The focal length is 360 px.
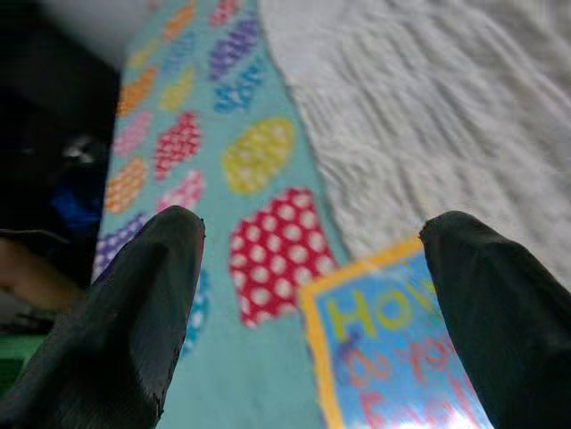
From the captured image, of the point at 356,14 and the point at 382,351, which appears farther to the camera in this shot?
the point at 356,14

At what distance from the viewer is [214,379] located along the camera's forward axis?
40.6cm

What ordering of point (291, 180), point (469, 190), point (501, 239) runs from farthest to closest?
point (291, 180)
point (469, 190)
point (501, 239)

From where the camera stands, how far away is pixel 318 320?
14.04 inches

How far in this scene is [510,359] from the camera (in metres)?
0.067

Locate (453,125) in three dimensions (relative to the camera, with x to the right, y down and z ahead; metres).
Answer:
(0.171, -0.088, 0.358)

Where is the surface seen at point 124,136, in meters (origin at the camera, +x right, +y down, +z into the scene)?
(-0.408, -0.194, 0.900)

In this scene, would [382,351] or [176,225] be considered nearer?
[176,225]

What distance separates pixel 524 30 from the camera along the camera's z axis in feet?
1.162

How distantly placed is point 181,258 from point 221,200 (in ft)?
1.537

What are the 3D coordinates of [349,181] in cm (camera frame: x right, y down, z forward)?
(7.5, -3.6, 41.4)

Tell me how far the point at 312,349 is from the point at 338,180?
0.632ft

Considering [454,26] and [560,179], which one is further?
[454,26]

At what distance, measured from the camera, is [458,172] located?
1.100 feet

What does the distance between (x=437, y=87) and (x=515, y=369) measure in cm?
38.6

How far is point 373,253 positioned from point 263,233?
156mm

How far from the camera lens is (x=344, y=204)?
1.329 ft

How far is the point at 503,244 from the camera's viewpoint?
0.075 m

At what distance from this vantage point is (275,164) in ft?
1.656

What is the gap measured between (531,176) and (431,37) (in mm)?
224

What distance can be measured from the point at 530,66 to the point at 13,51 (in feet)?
3.765

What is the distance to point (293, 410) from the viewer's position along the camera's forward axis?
1.091 ft

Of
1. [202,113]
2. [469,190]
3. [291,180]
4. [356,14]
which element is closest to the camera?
[469,190]
